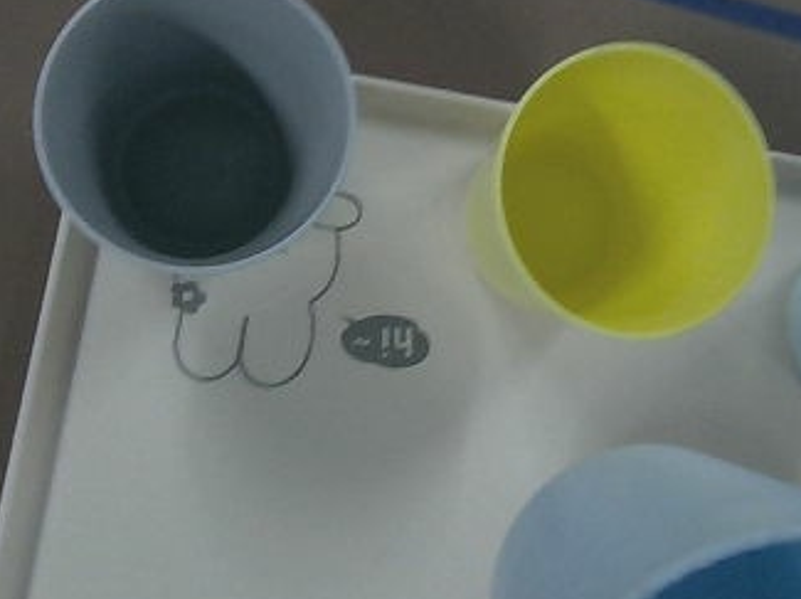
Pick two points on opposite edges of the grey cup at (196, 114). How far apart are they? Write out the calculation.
Actual size ≈ 7.7 cm
Endpoints: (44, 64), (343, 163)
Size in pixels = √((343 − 44)² + (163 − 64)²) = 315 px
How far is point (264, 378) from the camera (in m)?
0.353
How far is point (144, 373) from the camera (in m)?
0.346
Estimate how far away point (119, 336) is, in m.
0.347
